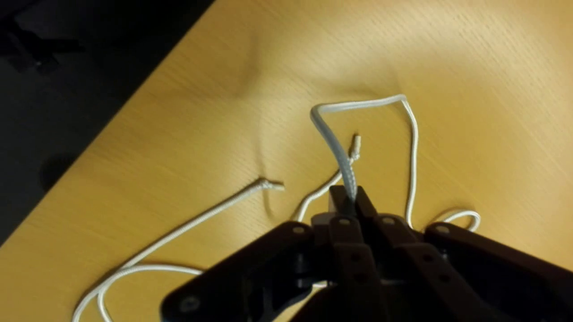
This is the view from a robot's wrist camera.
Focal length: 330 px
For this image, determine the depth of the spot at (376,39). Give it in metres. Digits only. 0.338
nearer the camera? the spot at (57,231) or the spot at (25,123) spot at (57,231)
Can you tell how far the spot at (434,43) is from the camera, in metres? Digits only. 0.349
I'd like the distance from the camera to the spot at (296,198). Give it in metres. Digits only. 0.390
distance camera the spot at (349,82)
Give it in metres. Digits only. 0.350
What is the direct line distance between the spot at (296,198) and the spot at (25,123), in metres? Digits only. 1.292
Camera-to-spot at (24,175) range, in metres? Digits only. 1.278
